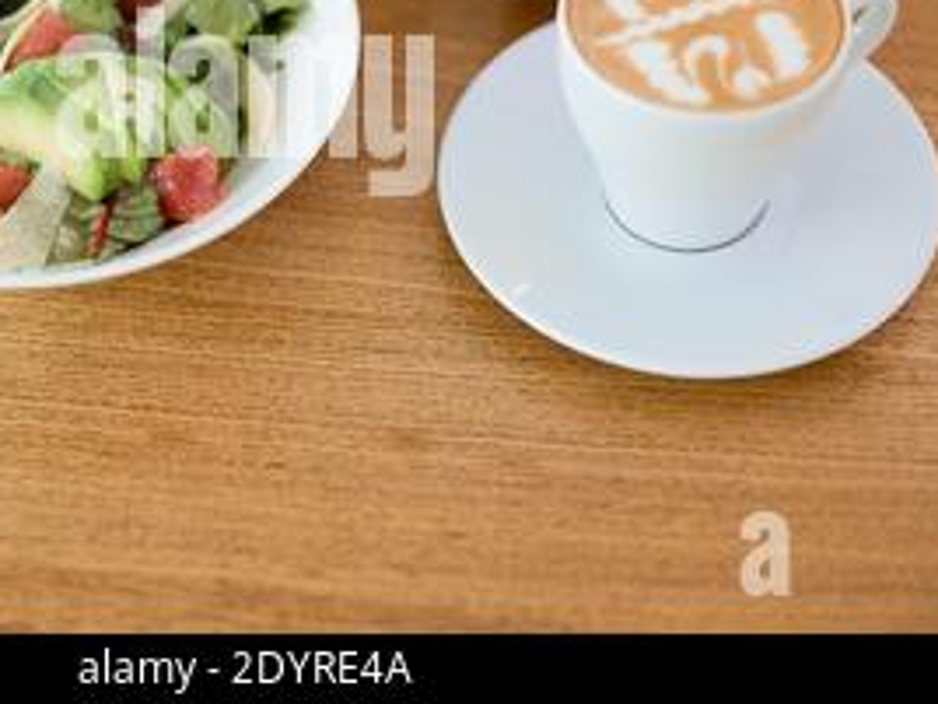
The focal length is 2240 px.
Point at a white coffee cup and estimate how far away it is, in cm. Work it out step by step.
Pixel: (708, 148)
Endpoints: (603, 183), (894, 22)
Span in pixels = √((894 − 603)² + (183 − 22)²) = 333 px
True span ≈ 10.4 cm
Distance from the camera = focal length × true span ÷ span in pixels = 2240 × 10.4 ÷ 333 = 70.0 cm
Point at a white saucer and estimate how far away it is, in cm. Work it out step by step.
Pixel: (687, 295)
Endpoints: (442, 208), (932, 257)
Span in pixels = √((932 − 442)² + (257 − 208)²) = 492 px
True span ≈ 16.2 cm
Distance from the camera = focal length × true span ÷ span in pixels = 2240 × 16.2 ÷ 492 = 73.8 cm
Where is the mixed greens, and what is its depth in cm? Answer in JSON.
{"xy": [54, 89], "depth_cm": 75.5}
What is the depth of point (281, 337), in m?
0.745
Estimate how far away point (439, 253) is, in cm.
76.4
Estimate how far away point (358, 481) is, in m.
0.704
